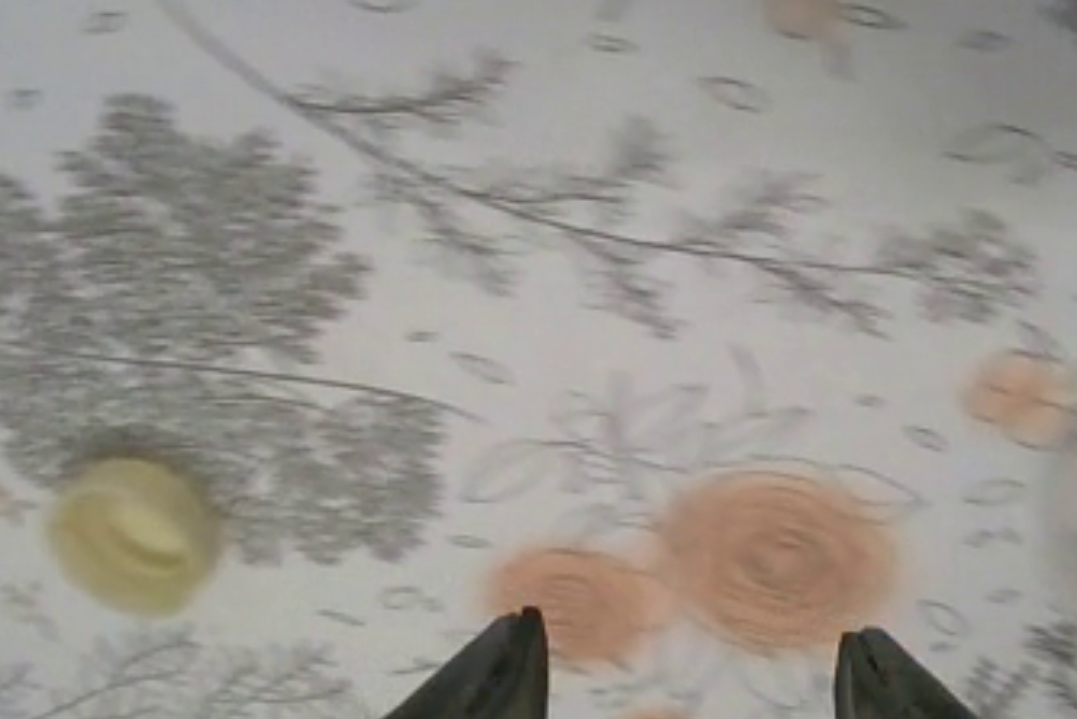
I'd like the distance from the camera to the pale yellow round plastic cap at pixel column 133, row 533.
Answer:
9.5 in
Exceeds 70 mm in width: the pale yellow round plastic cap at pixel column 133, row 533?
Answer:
no
